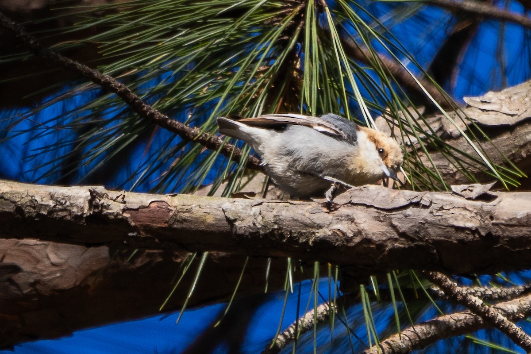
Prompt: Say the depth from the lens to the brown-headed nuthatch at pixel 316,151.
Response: 389 mm

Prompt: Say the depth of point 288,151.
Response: 396 mm

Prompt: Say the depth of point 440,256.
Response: 292 mm

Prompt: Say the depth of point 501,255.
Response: 286 mm

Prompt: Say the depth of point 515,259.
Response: 285 mm

